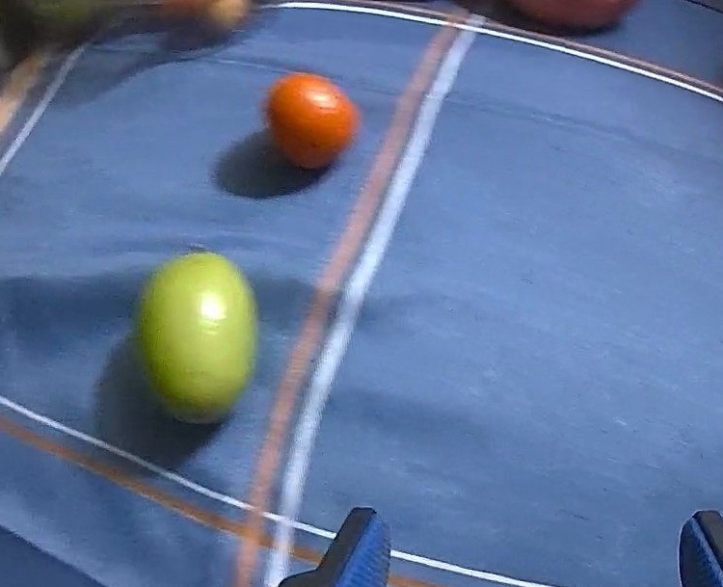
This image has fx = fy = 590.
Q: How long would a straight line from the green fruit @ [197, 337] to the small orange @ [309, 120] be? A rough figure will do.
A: The distance is about 9 cm.
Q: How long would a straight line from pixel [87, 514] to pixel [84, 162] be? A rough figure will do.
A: The distance is about 15 cm.
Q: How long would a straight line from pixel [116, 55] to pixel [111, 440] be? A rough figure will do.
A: The distance is about 20 cm.
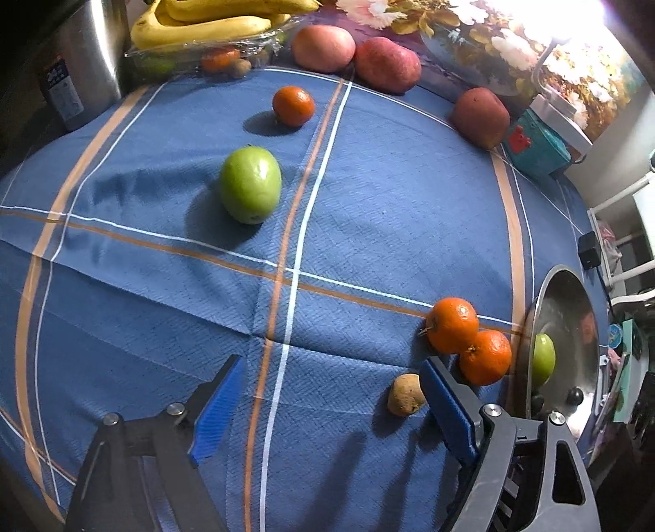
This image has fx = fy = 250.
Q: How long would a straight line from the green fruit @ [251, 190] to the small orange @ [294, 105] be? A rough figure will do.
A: The distance is about 9 cm.
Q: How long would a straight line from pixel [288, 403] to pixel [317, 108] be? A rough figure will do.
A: The distance is about 24 cm.
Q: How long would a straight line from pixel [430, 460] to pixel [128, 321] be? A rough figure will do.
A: The distance is about 22 cm.
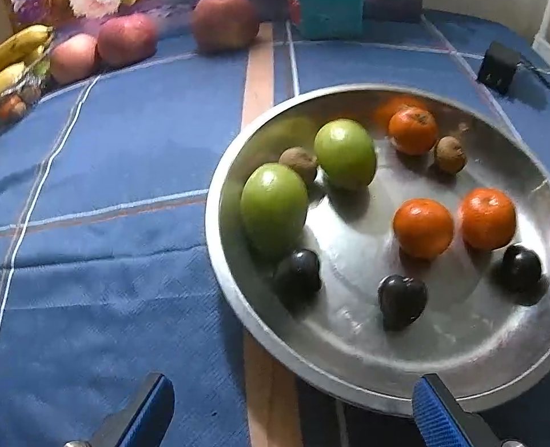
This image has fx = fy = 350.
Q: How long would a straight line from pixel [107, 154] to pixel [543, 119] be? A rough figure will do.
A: The distance is about 43 cm.
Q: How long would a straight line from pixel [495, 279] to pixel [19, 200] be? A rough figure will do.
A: The distance is about 39 cm.
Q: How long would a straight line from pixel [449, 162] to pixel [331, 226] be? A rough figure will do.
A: The distance is about 10 cm.
